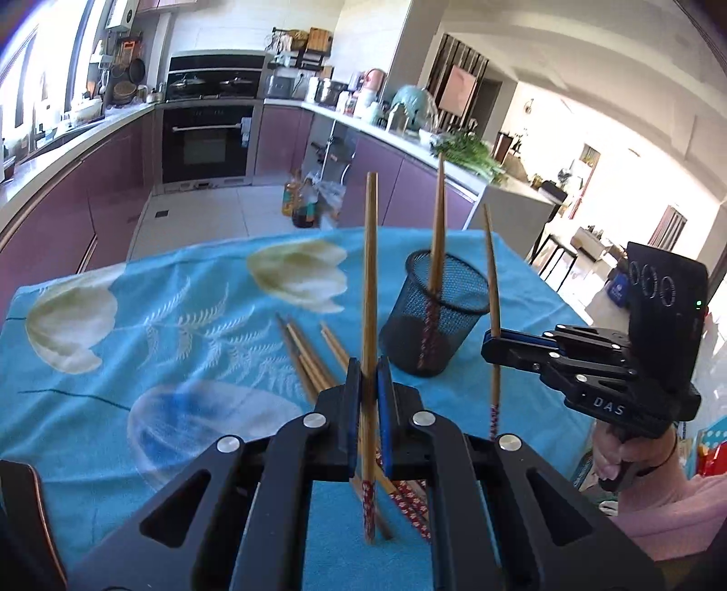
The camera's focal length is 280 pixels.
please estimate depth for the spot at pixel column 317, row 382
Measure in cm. 23.5 cm.
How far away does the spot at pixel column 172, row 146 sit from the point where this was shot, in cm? 157.3 cm.
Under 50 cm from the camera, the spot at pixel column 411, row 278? Yes.
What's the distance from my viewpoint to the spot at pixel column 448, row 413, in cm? 24.4 cm.
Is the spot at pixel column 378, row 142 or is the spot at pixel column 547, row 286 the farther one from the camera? The spot at pixel column 378, row 142.
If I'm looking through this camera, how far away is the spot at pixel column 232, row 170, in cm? 201.8 cm.
